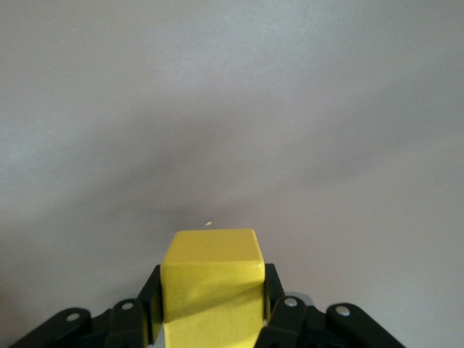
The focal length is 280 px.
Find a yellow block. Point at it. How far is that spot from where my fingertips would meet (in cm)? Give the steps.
Where the fingertips would meet: at (215, 277), depth ≈ 16.4 cm
Yellow block: at (212, 267), depth ≈ 13.0 cm
Ahead = object depth − fingertip depth = 13.0 − 16.4 = -3.4 cm
Right of the fingertips ≈ 0.1 cm
Down from the fingertips ≈ -1.7 cm
Distance = √(ahead² + right² + down²) = √((-3.4)² + 0.1² + (-1.7)²) = 3.8 cm
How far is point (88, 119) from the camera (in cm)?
27.3
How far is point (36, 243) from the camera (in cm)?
31.2
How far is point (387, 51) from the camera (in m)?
0.27
